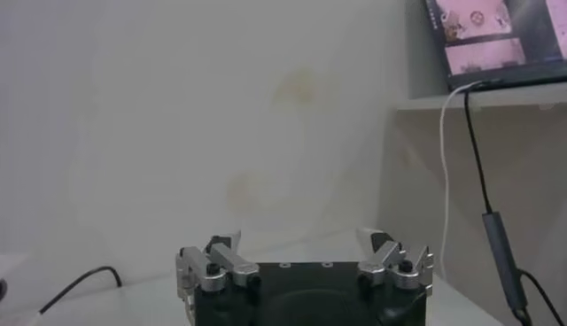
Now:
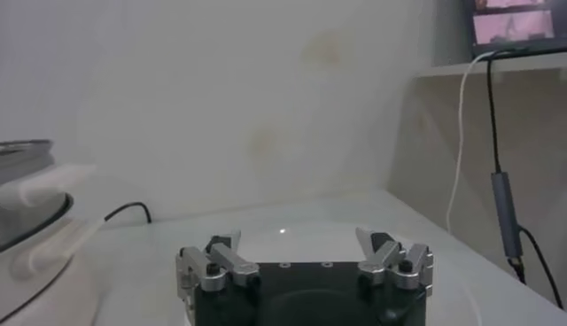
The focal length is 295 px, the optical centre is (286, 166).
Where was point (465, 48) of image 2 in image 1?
[440, 80]
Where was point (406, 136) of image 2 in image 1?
[390, 171]
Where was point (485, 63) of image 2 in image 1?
[462, 97]
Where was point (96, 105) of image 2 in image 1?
[56, 164]
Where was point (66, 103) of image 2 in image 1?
[21, 164]
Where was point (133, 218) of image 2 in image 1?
[100, 285]
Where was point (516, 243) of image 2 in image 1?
[517, 289]
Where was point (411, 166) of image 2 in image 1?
[399, 202]
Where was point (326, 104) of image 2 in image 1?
[304, 144]
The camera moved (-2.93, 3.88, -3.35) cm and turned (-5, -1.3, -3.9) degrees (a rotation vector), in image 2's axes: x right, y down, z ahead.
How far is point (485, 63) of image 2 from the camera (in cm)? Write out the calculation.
Same point in image 1: (462, 97)
Lens distortion: small
Without the rotation = (462, 97) rotated by (5, 1.3, 3.9) degrees = (481, 81)
Parallax in y = 81 − 63 = 18 px
Pixels from centre = 81 − 166 = -85 px
Depth = (focal length × move down − pixels from centre × move ahead) ÷ parallax = (295 × 3.88 − (-85) × (-3.35)) ÷ 18 = (1144.6 − 284.75) ÷ 18 = 859.85 ÷ 18 = 47.8 cm
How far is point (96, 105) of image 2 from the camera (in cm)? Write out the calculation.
Same point in image 1: (56, 164)
Lens distortion: small
Without the rotation = (56, 164) rotated by (5, 1.3, 3.9) degrees = (67, 123)
Parallax in x = 67 − 96 = -29 px
Pixels from centre = 67 − 286 = -219 px
Depth = (focal length × move right − pixels from centre × move ahead) ÷ parallax = (295 × (-2.93) − (-219) × (-3.35)) ÷ (-29) = (-864.35 − 733.65) ÷ (-29) = -1598 ÷ (-29) = 55.1 cm
